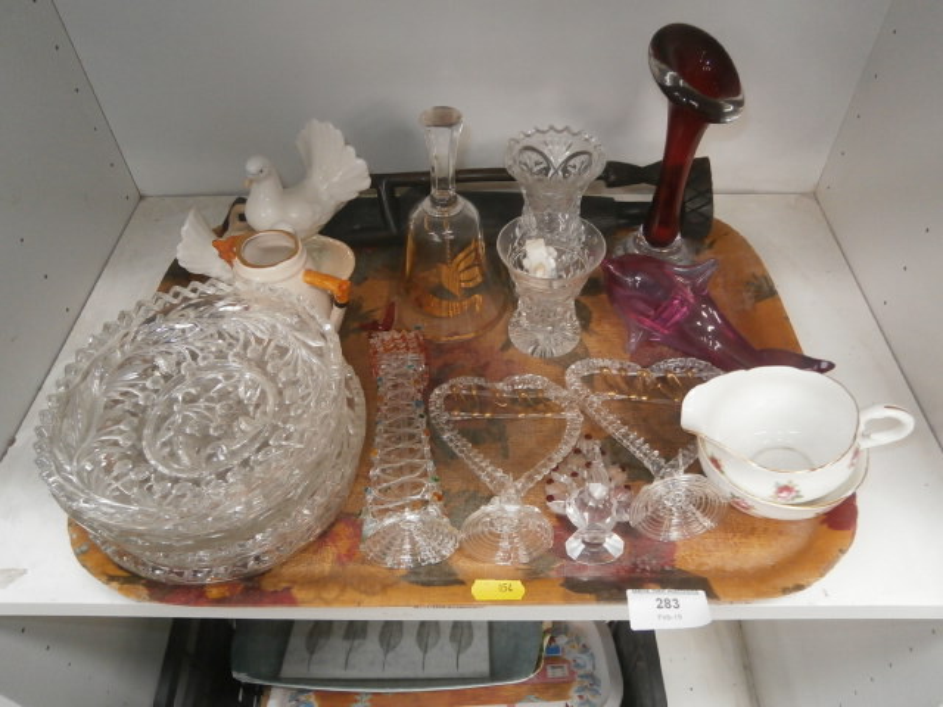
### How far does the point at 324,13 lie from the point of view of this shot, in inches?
29.9 inches

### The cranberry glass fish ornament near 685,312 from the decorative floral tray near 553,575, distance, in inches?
7.7 inches

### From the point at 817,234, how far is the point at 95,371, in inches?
19.7 inches

